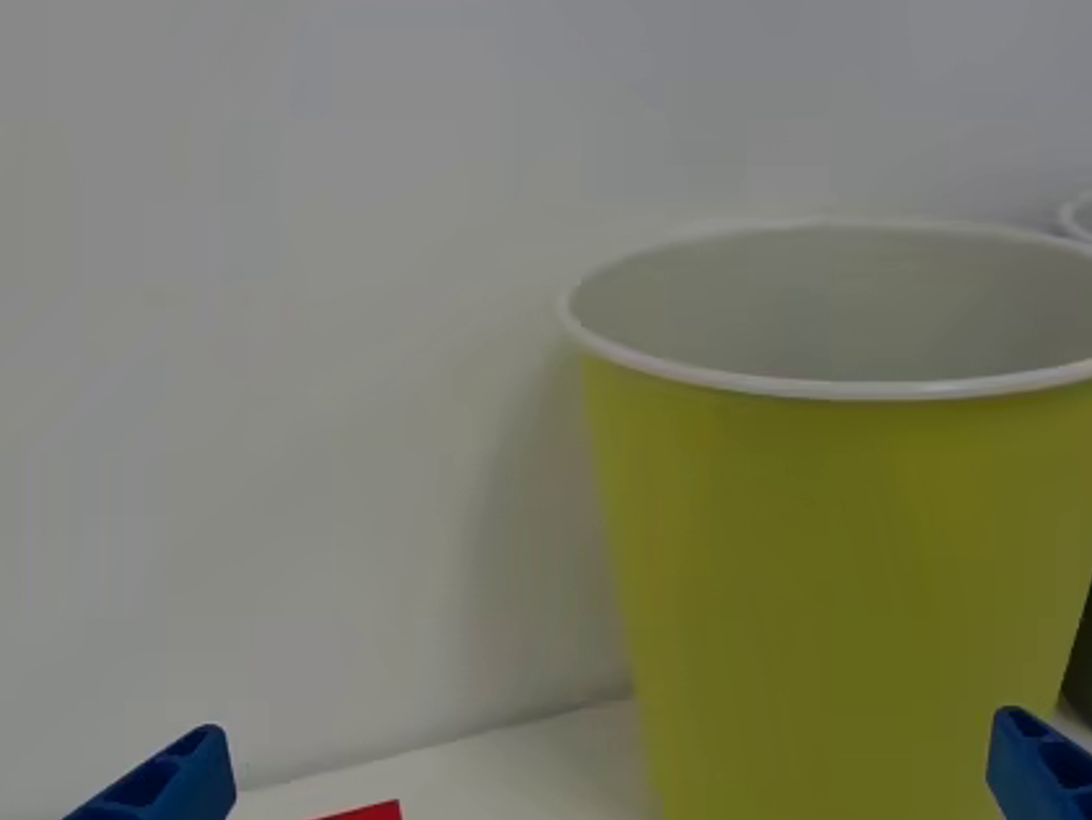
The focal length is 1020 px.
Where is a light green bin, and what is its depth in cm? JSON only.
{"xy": [859, 634], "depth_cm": 31.5}
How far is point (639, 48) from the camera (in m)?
0.403
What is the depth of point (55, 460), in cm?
39.4
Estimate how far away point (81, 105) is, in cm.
35.2
